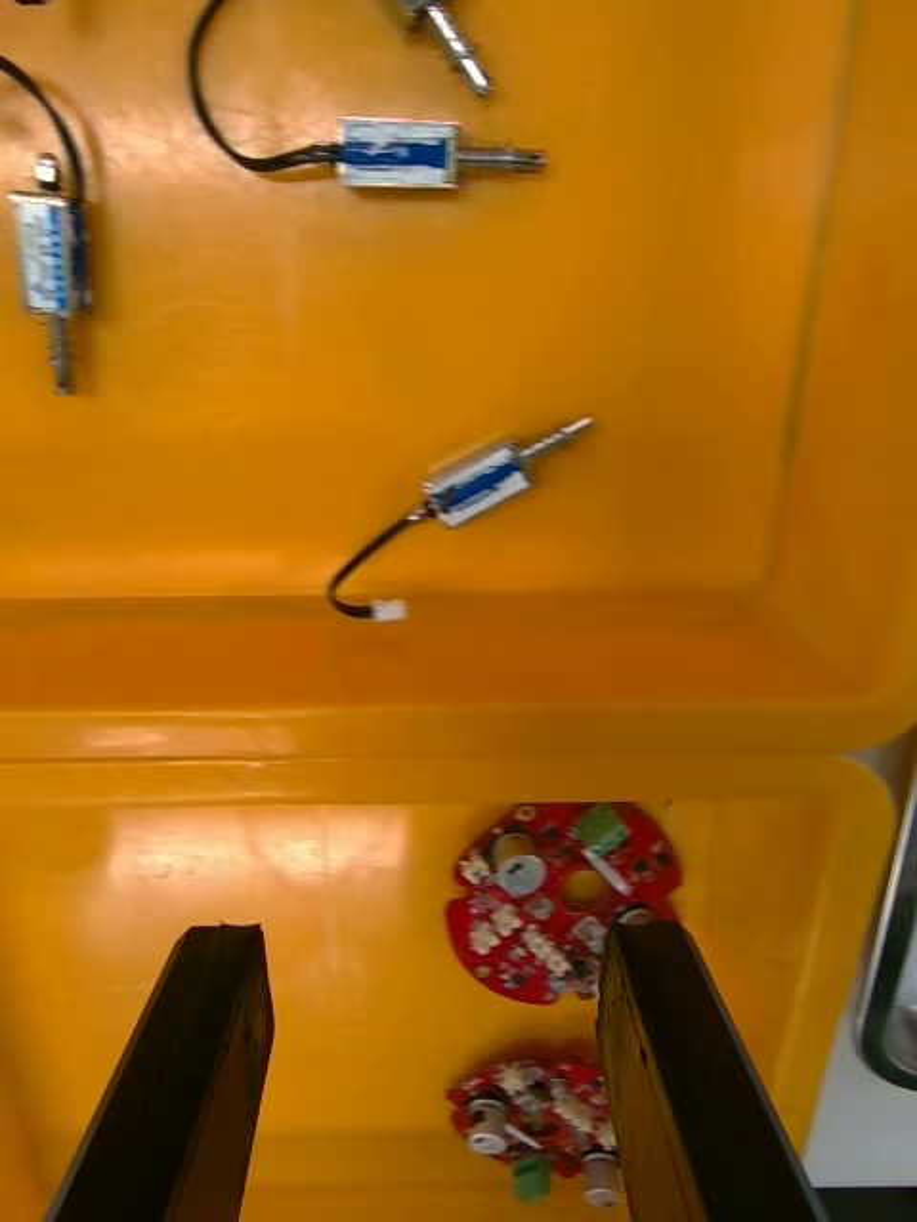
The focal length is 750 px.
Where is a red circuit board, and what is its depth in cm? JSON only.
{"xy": [526, 927], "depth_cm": 28.2}
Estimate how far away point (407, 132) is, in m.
0.189
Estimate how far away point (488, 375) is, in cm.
22.5
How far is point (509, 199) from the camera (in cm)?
20.7
